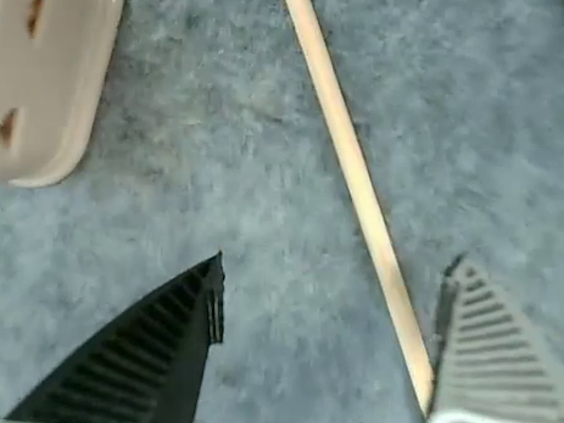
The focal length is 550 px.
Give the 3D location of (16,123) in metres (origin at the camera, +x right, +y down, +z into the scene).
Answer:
(-0.063, -0.021, 0.128)

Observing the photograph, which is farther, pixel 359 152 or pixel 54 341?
pixel 54 341

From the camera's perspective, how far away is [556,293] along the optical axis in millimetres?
136

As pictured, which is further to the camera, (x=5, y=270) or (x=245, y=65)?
(x=5, y=270)

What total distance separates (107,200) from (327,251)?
64 mm

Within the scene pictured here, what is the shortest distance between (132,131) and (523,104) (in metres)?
0.100

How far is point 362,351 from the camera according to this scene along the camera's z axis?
0.148 m

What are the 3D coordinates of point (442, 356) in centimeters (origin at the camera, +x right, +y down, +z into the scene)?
(2.6, 2.4, 9.3)

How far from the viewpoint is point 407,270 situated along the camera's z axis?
14.2 cm

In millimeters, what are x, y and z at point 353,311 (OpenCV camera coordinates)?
(19, 26, 146)

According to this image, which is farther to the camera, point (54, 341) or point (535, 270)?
point (54, 341)

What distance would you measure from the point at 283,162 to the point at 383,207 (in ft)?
0.092

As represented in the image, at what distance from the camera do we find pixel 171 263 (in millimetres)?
155

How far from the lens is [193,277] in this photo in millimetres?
121

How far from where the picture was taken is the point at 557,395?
85 millimetres

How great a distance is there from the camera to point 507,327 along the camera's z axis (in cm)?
10.0

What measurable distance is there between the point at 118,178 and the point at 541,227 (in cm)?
11.0

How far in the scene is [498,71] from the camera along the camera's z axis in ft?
0.426

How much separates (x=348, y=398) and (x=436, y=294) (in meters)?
0.037

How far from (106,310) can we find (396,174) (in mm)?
92

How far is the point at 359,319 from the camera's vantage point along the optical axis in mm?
146
